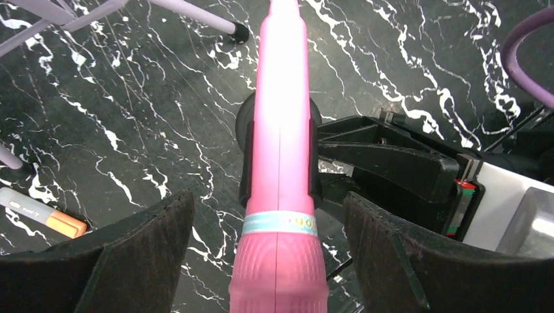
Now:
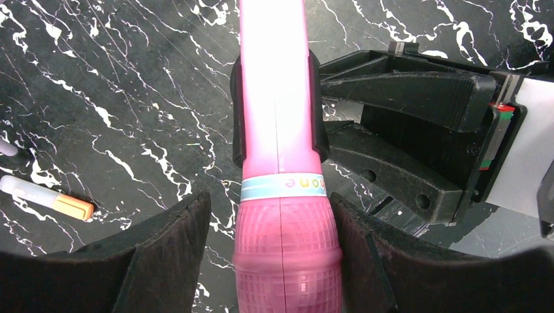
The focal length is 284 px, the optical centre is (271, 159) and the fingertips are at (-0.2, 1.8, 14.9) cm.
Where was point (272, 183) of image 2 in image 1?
[272, 219]
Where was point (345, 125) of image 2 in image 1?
[338, 178]
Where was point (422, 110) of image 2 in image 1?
[401, 179]
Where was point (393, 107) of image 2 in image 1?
[378, 172]
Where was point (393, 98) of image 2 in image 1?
[378, 165]
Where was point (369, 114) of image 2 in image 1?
[359, 171]
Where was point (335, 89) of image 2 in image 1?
[330, 150]
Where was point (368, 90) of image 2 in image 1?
[358, 156]
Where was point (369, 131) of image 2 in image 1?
[358, 186]
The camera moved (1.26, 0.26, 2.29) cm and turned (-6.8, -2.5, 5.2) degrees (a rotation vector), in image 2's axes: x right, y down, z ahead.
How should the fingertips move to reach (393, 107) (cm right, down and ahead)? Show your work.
Match in image 1: (378, 172)
Lens distortion: too large to triangulate
Estimated depth ≈ 14.0 cm
Right of the camera = (x − centre x) × depth / focal length = (393 − 271) × 14.0 / 284 = 6.0 cm
Down from the camera = (y − centre y) × depth / focal length = (107 − 159) × 14.0 / 284 = -2.6 cm
From the fingertips = (right, down, depth) − fingertips = (6.0, -2.6, 14.0) − (-0.2, 1.8, 14.9) = (6.2, -4.4, -0.9) cm
Between the fingers? no
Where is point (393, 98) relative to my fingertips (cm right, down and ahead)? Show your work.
Match in image 1: (378, 165)
Lens distortion: too large to triangulate
Estimated depth ≈ 13.9 cm
Right of the camera = (x − centre x) × depth / focal length = (393 − 271) × 13.9 / 284 = 6.0 cm
Down from the camera = (y − centre y) × depth / focal length = (98 − 159) × 13.9 / 284 = -3.0 cm
From the fingertips = (right, down, depth) − fingertips = (6.0, -3.0, 13.9) − (-0.2, 1.8, 14.9) = (6.2, -4.8, -1.0) cm
Between the fingers? no
